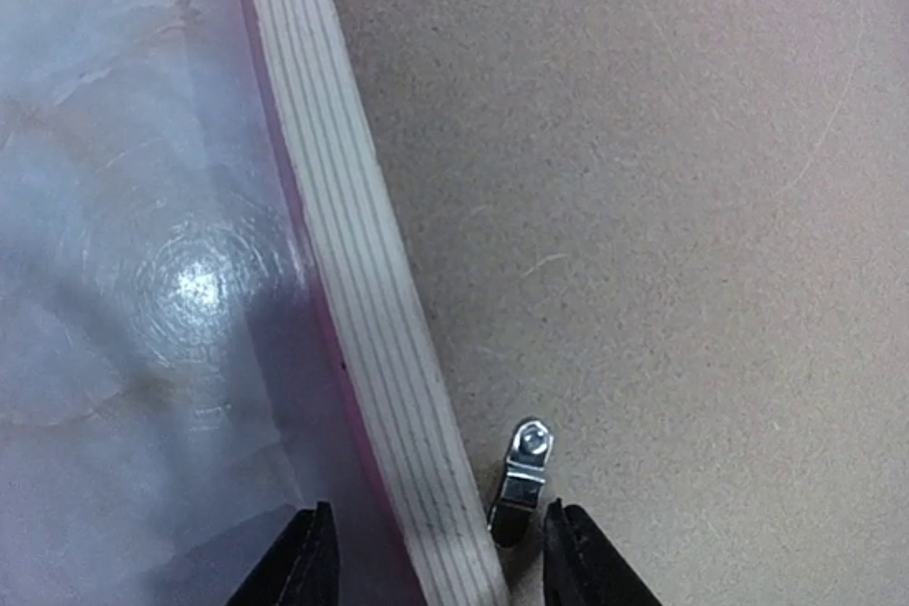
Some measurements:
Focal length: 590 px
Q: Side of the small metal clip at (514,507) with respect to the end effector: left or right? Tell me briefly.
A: I'd say right.
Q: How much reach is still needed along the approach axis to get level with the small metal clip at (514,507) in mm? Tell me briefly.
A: Approx. 8mm.
